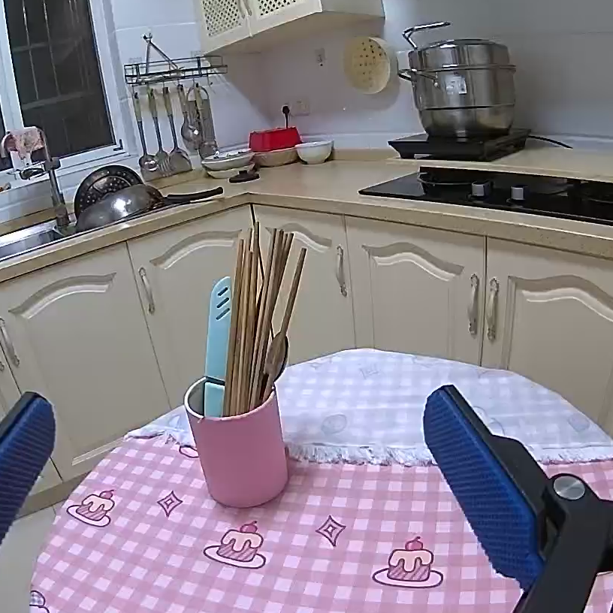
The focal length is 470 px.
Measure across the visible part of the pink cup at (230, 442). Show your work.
Actual size: about 7.8 cm
Edge pixels: (195, 448), (282, 434)
Size in the image = sqrt((282 - 195)^2 + (448 - 434)^2) = 88 px
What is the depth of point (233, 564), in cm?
33.0
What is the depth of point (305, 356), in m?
1.532
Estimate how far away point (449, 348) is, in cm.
99.6
